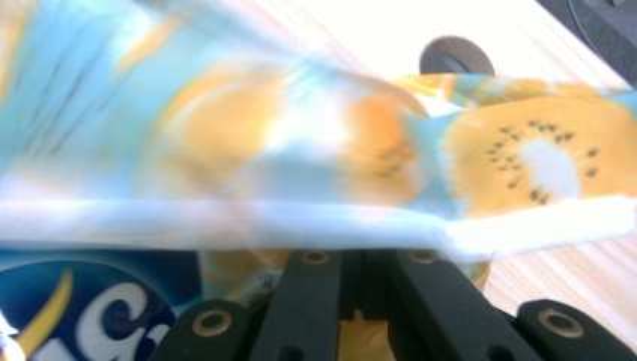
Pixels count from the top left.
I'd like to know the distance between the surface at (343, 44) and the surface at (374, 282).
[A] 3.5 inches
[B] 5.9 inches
B
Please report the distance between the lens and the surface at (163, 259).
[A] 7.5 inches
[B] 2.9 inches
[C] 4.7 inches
C
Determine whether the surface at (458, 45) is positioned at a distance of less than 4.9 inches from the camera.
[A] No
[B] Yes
A
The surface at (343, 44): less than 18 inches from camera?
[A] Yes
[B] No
A
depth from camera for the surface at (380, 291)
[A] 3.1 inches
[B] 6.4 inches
A
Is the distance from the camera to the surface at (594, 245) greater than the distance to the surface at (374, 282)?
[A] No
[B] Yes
B
